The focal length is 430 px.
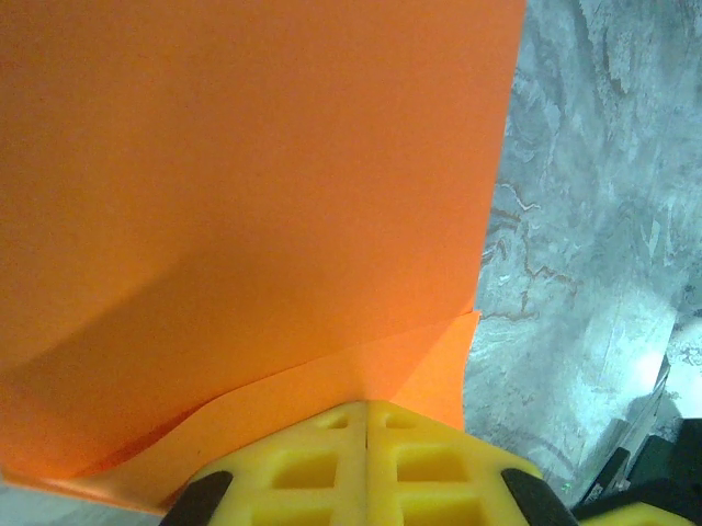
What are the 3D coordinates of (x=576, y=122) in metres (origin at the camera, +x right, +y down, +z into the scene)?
(0.071, -0.045, 0.137)

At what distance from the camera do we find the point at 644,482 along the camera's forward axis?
14.0cm

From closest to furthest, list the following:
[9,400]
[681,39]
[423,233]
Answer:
[9,400] < [423,233] < [681,39]

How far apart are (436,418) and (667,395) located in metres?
0.603

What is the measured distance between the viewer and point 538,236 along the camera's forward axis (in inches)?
5.44

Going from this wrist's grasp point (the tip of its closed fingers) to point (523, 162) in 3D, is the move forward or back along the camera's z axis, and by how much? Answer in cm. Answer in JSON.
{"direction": "forward", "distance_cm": 2.6}

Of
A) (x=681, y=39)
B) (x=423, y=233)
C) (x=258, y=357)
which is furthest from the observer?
(x=681, y=39)

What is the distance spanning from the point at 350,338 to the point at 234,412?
0.026 m

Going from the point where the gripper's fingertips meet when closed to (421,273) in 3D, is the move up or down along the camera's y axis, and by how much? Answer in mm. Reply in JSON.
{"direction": "up", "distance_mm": 33}

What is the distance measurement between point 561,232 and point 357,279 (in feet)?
0.333

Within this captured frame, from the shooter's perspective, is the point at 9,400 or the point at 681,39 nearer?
the point at 9,400

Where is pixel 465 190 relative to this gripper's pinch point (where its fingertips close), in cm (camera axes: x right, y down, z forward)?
(2.4, -5.2, 0.7)

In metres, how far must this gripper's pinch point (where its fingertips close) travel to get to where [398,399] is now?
0.012

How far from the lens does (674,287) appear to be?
1.274 ft

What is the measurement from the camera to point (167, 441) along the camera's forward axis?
2.41 inches

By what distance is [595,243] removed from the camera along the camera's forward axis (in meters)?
0.184

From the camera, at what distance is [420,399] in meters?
0.108

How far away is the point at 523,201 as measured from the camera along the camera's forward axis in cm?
12.5

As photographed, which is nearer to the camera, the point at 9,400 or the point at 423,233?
the point at 9,400

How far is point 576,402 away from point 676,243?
19.1cm

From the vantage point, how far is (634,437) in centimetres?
46.7

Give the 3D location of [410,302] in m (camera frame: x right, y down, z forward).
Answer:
(0.012, 0.009, 0.096)

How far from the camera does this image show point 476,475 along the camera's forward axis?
62 millimetres

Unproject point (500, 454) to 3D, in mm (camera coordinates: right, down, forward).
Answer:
(23, 30, 67)

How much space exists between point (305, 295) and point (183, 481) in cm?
3.4

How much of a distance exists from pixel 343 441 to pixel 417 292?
0.122 ft
